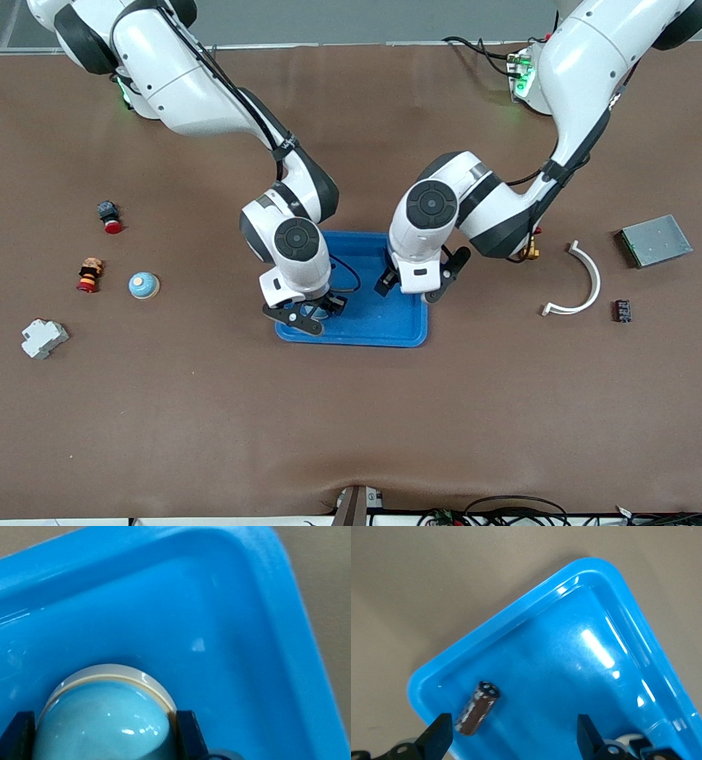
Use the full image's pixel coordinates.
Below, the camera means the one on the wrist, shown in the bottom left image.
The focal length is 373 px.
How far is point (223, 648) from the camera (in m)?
0.172
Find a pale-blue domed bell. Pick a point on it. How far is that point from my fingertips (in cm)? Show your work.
Where the fingertips would meet: at (104, 726), depth ~ 16.4 cm
Pale-blue domed bell: at (105, 745), depth ~ 12.9 cm
Ahead = object depth - fingertip depth = 12.9 - 16.4 = -3.5 cm
Right of the fingertips ~ 0.3 cm
Down from the fingertips ~ -0.6 cm
Total distance = sqrt(ahead**2 + right**2 + down**2) = sqrt((-3.5)**2 + 0.3**2 + (-0.6)**2) = 3.6 cm
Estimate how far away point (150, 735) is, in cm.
13.3
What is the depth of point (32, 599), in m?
0.160
